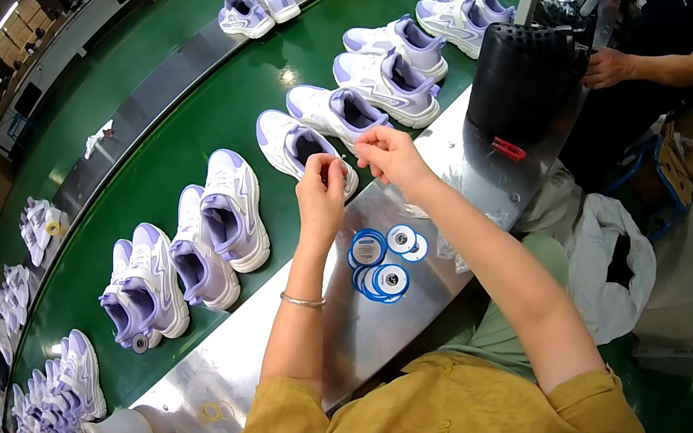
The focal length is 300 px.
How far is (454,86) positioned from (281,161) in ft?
1.32

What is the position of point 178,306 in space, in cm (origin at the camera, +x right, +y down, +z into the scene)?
(-32.8, 18.6, 49.5)

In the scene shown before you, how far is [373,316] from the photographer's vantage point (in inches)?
17.65

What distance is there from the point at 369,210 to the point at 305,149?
0.15 metres

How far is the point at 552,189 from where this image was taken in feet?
2.92

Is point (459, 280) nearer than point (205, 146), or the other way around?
point (459, 280)

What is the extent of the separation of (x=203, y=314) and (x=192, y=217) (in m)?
0.19

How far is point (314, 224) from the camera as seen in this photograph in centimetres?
36.1

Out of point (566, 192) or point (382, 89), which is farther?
point (566, 192)

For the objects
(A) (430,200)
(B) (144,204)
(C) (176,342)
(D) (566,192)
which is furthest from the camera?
(D) (566,192)

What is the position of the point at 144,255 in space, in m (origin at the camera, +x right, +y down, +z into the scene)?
(-0.409, 0.089, 0.495)

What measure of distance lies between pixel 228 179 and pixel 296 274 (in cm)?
24.7

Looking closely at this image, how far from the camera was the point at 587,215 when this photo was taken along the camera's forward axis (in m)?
0.87

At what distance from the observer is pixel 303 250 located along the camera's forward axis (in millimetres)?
371

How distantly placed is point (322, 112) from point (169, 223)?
16.49 inches

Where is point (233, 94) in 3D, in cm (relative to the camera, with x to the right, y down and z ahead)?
(-28.4, -30.1, 65.2)

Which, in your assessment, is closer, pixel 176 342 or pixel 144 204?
pixel 176 342

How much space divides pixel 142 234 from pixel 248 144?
12.51 inches

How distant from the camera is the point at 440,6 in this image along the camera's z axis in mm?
564

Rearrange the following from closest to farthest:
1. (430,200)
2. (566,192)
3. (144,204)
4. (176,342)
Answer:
(430,200)
(176,342)
(144,204)
(566,192)

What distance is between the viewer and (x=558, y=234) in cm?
94.6

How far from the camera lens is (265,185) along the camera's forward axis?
0.57 m

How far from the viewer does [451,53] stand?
0.60m
